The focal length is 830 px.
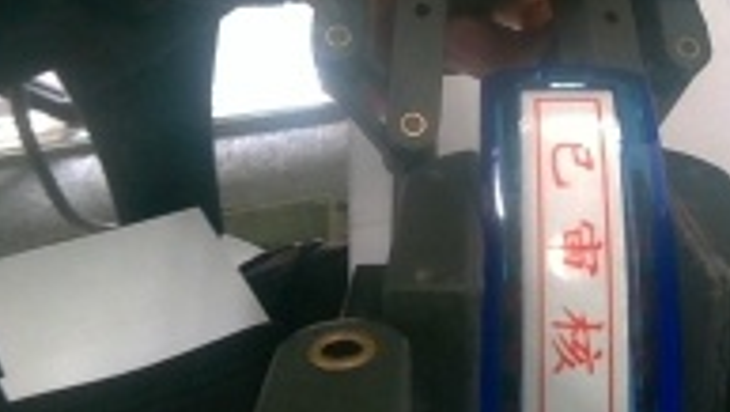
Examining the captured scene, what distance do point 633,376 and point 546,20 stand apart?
12.9 centimetres

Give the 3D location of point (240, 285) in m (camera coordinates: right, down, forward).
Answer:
(-0.055, 0.036, 0.392)

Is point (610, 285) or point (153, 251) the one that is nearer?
point (610, 285)

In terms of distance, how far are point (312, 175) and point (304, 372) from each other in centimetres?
137.3

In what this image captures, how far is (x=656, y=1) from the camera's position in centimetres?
16.1

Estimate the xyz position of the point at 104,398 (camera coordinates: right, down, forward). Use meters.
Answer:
(-0.101, 0.076, 0.345)

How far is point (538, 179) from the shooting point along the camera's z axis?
0.089 m

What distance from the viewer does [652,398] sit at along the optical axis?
84 mm

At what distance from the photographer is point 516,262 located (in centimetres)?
8.8

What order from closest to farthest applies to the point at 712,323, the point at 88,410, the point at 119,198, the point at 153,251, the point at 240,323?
the point at 712,323 < the point at 88,410 < the point at 240,323 < the point at 153,251 < the point at 119,198

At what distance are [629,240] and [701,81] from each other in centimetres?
31.5

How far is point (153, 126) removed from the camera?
0.481 metres

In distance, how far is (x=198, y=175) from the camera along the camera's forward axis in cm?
51.8

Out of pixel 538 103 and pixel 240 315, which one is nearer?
pixel 538 103

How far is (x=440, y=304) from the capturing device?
0.076m

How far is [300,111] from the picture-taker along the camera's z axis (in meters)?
1.552

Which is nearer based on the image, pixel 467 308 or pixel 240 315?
pixel 467 308

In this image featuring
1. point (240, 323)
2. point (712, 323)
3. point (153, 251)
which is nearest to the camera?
point (712, 323)

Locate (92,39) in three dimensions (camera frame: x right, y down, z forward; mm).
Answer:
(-100, -63, 324)

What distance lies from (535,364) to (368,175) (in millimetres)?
285

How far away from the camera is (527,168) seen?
0.090 metres

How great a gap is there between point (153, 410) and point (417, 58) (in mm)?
234
